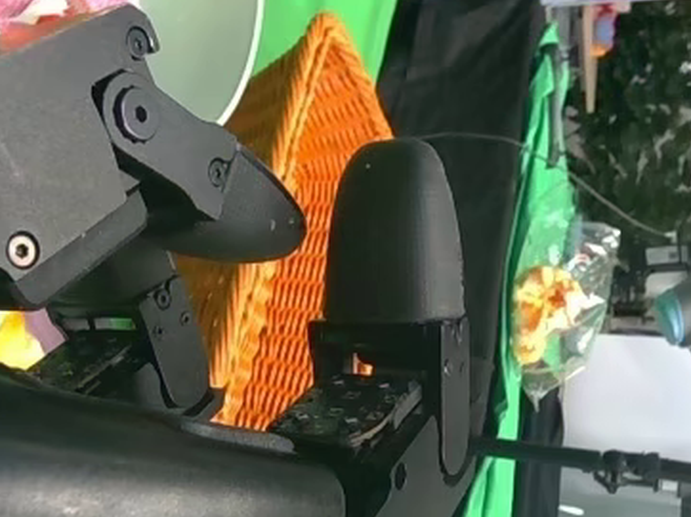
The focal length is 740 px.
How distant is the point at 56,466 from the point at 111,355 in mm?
91

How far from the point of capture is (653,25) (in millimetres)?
4131

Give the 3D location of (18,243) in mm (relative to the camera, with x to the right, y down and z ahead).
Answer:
(-43, -2, 99)

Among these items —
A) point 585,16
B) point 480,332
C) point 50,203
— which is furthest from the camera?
point 585,16

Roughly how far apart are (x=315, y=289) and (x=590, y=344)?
66.6 cm

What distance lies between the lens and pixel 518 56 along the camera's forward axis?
46.15 inches

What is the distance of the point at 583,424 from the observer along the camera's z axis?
1779 mm

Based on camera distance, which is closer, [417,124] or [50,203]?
[50,203]

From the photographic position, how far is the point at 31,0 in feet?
0.974

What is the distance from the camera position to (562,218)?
3.726 ft

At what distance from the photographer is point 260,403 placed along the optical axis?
50.1 cm

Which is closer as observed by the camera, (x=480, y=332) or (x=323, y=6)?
(x=323, y=6)

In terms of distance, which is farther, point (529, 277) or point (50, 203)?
point (529, 277)

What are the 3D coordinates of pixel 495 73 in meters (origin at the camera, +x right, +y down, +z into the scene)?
(0.233, -0.286, 1.171)

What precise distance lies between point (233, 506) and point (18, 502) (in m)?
0.025

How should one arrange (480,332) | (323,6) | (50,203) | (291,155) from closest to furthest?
1. (50,203)
2. (291,155)
3. (323,6)
4. (480,332)

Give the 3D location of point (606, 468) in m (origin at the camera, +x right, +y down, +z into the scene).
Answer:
(0.301, 0.243, 0.839)

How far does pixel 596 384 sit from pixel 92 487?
189.4 cm

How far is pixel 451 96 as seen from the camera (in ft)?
3.859

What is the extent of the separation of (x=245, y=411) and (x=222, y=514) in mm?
424

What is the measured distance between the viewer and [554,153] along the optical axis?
1218 millimetres

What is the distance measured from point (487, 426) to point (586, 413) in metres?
0.953

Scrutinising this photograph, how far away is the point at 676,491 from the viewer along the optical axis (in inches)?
53.50
